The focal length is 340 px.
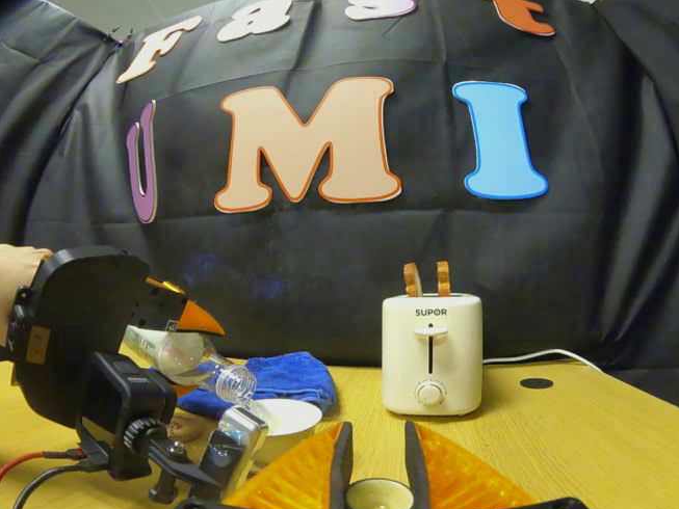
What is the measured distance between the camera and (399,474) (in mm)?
235

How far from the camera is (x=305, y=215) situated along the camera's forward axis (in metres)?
0.64

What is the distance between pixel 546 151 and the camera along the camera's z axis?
1.760 ft

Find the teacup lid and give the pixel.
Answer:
[380,499]

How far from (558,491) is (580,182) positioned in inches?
23.86

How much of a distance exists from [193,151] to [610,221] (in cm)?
92.4

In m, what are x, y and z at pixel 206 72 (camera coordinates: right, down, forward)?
(-0.385, -0.578, 0.738)

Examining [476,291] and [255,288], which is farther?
[255,288]

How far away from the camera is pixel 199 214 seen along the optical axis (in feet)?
2.26

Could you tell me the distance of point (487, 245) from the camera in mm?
566

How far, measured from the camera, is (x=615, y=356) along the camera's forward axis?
0.47 m

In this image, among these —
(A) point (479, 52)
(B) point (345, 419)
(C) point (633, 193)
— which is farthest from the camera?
(A) point (479, 52)

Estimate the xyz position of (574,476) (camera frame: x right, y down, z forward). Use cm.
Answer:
(19.5, 21.3, 16.5)

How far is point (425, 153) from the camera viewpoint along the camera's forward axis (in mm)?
601

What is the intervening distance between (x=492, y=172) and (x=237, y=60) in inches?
28.56

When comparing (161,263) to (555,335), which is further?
(161,263)

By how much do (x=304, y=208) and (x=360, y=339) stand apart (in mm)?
316

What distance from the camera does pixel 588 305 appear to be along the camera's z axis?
0.50 meters
